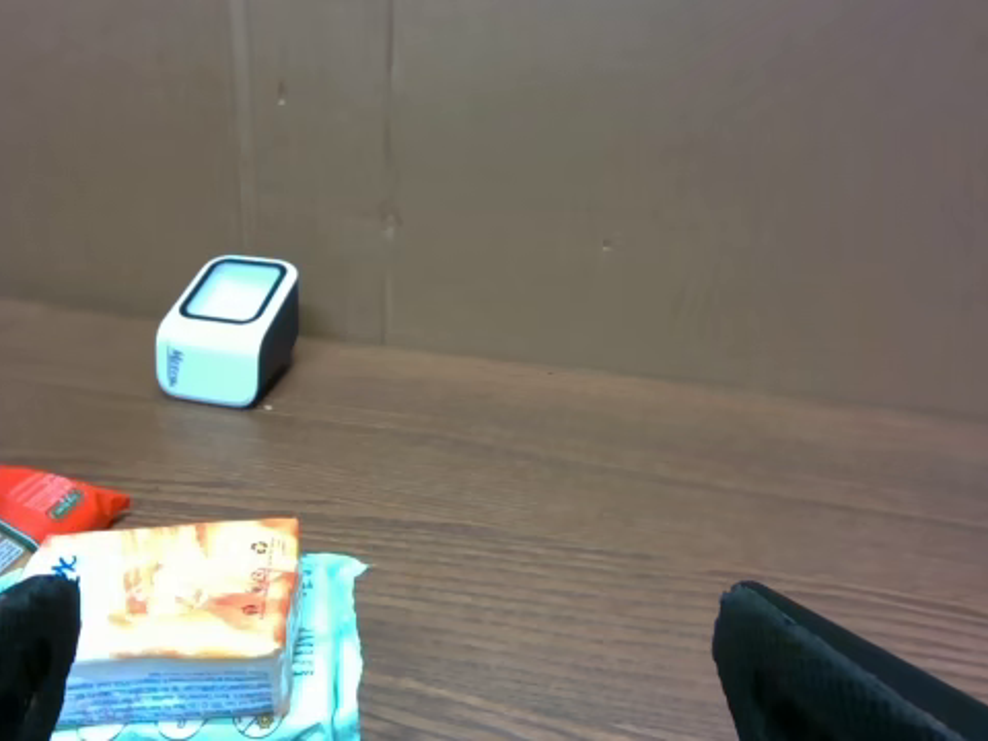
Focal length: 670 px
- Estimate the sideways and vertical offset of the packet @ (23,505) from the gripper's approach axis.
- Left by 0.205 m, down by 0.145 m
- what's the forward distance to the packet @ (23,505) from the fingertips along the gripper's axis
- ~0.222 m
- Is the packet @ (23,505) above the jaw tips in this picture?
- Yes
